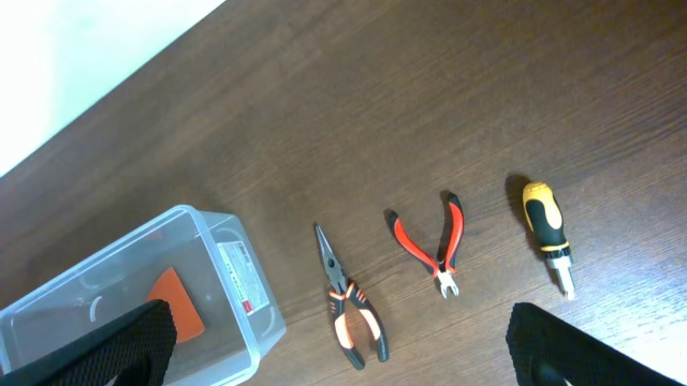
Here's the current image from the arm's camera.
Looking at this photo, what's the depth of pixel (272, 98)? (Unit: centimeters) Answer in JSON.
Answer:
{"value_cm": 44.3}
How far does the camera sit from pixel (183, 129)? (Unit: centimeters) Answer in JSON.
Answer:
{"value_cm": 47.5}
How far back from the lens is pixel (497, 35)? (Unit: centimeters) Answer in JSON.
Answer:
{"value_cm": 37.8}
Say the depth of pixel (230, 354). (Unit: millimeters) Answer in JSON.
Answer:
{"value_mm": 437}
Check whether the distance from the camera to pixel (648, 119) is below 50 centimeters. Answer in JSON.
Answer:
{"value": true}
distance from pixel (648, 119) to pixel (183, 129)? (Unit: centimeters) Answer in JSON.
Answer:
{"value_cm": 53.5}
